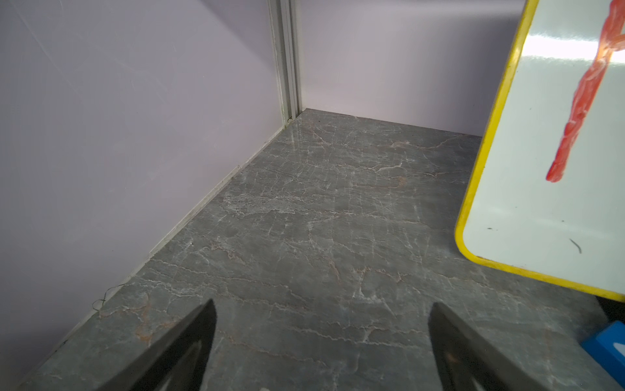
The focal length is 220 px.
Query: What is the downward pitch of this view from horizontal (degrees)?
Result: 43 deg
